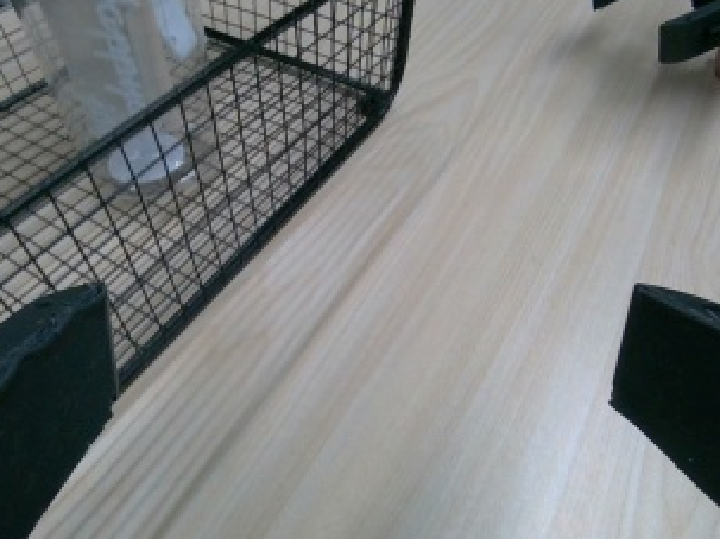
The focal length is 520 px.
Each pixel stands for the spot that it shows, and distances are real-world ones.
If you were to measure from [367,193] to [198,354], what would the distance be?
0.129 metres

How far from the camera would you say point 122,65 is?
0.199 meters

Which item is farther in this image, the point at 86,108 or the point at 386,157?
the point at 386,157

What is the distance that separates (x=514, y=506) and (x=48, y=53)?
0.251 meters

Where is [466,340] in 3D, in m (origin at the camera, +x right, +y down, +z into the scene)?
(0.047, 0.032, 0.234)

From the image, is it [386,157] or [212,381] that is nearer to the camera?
[212,381]

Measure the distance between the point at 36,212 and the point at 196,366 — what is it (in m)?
0.134

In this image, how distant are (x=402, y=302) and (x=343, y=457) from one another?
77mm

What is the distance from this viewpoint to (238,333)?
22.8 centimetres

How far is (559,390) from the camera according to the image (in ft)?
0.727

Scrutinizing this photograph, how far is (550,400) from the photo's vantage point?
0.718ft

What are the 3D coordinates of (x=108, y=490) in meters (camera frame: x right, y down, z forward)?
(-0.093, 0.082, 0.184)

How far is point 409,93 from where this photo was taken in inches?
13.79

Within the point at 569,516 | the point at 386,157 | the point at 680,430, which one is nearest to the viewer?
the point at 680,430

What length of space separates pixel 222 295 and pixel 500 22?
32.4cm

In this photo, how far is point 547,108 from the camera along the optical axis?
1.141 feet

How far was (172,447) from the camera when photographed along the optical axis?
195 millimetres

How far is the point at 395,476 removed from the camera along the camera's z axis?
19.5cm

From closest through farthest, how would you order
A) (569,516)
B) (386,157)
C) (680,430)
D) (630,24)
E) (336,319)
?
(680,430) < (569,516) < (336,319) < (386,157) < (630,24)

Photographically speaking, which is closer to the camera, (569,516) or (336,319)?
(569,516)

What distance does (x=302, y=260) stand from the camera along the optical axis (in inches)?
10.10

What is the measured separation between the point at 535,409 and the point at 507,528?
0.049 m

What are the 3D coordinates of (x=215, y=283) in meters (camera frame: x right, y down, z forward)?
(-0.068, 0.007, 0.238)
